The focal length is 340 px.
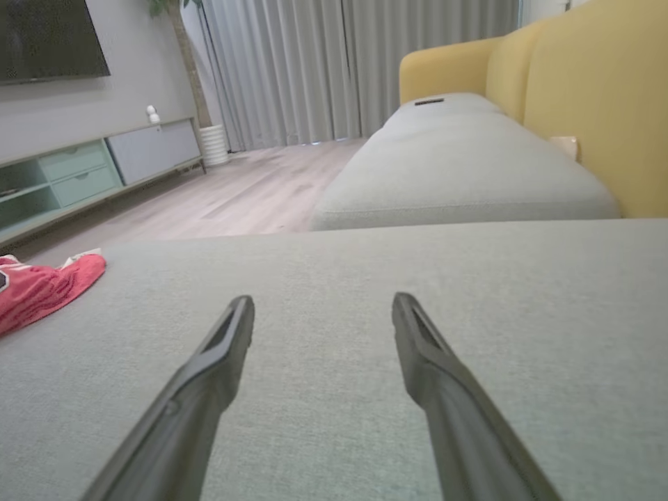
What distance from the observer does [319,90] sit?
147.36 inches

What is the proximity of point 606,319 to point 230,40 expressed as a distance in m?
4.345

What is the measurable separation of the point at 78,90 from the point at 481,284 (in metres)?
3.125

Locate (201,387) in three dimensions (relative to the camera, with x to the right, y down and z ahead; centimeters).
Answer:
(-2.9, 3.0, 7.1)

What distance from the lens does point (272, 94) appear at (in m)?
3.870

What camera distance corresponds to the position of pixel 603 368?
0.206 m

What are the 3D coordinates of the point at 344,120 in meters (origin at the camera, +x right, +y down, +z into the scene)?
(0.111, -1.399, 3.819)

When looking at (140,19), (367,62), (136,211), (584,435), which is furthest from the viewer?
(367,62)

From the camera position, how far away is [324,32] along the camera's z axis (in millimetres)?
3494

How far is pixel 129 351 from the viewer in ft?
0.929

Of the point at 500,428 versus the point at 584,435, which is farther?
the point at 584,435

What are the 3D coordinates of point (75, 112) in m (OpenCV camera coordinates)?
(-1.845, -0.990, 2.398)

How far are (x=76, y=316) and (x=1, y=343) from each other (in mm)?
77

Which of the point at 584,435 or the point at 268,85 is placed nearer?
the point at 584,435

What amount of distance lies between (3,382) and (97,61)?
2994 mm

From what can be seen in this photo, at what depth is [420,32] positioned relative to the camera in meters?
3.317

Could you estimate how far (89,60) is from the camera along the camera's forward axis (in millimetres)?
2393

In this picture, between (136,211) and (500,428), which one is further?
(136,211)

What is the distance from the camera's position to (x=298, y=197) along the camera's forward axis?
6.723 ft

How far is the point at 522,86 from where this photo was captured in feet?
4.854

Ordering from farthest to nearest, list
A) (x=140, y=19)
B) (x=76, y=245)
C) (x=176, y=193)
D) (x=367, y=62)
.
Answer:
(x=367, y=62), (x=140, y=19), (x=176, y=193), (x=76, y=245)

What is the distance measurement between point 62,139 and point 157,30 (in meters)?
1.508

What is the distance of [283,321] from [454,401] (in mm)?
228
